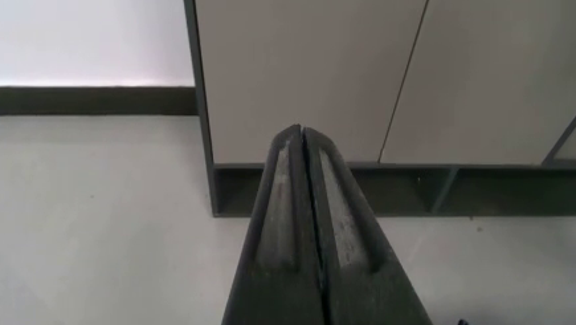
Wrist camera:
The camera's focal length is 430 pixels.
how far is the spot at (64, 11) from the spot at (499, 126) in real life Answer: Approximately 791 millimetres.
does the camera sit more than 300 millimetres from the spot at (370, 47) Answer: Yes.
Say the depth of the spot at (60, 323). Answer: Approximately 662 millimetres.
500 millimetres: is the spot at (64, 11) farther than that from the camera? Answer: Yes.
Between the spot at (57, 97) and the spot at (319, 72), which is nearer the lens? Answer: The spot at (319, 72).
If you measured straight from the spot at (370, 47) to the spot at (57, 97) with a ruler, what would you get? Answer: Approximately 722 millimetres.
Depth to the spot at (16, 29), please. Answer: Approximately 801 millimetres.
